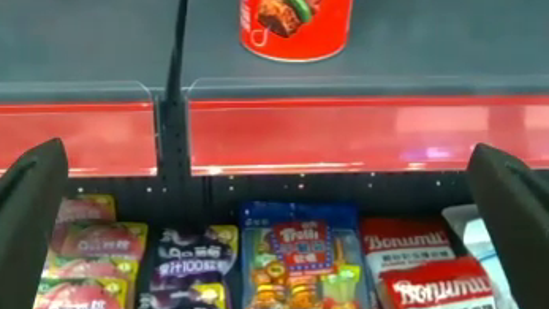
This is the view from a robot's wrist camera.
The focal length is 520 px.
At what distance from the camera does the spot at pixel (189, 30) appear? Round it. 33 centimeters
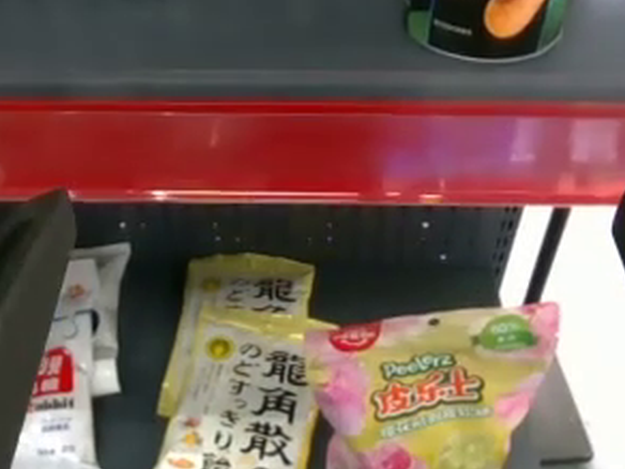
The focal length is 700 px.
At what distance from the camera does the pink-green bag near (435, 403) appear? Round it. 52 centimeters
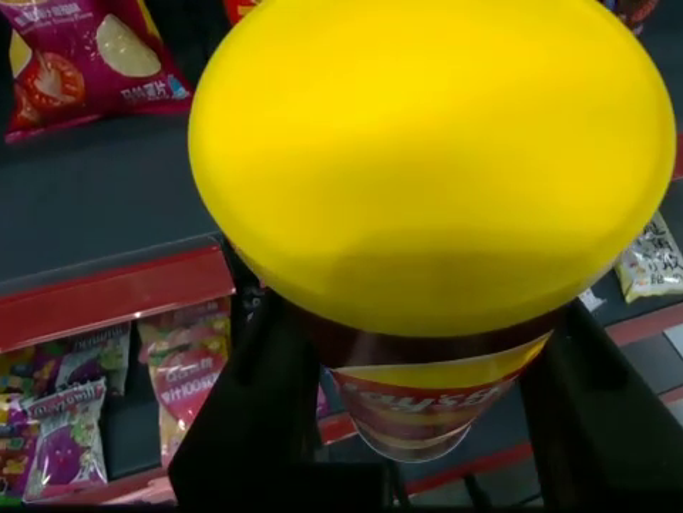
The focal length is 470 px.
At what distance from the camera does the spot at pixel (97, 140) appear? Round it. 43 centimeters
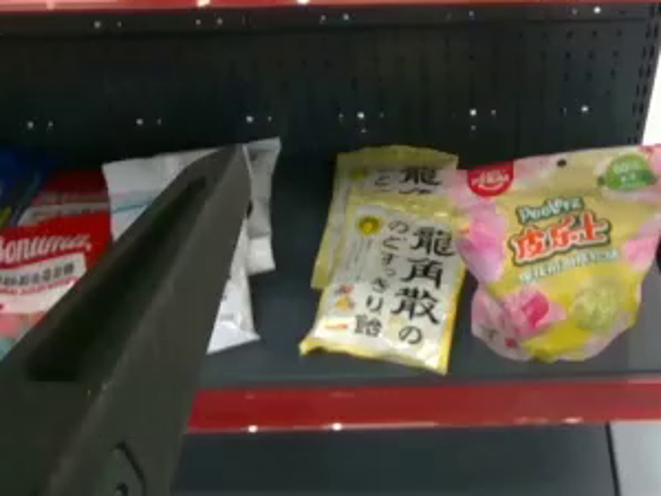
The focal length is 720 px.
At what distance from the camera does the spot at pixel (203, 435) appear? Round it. 105 centimeters
